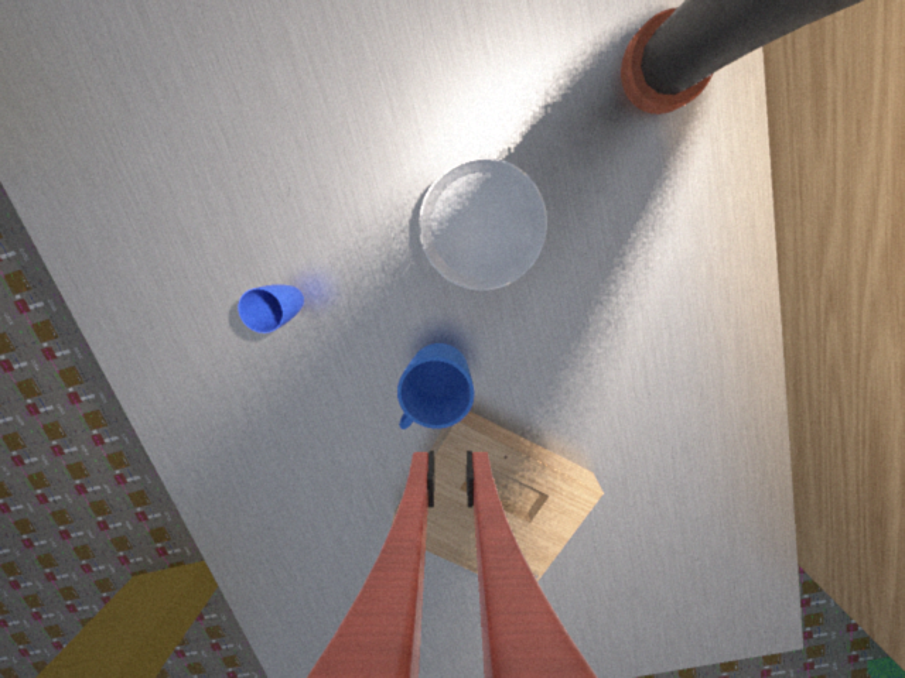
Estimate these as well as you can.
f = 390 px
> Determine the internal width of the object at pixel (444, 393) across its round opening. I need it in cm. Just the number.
7.8
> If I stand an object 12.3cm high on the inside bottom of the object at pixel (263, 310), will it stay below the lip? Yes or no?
no
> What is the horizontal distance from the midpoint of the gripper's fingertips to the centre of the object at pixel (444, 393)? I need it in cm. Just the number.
8.4
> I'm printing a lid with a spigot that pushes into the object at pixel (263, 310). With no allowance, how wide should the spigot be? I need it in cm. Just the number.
4.7
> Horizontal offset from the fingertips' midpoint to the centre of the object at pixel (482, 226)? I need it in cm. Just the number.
10.4
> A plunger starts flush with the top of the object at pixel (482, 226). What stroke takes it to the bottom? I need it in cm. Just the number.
3.6
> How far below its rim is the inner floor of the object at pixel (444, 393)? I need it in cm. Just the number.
6.8
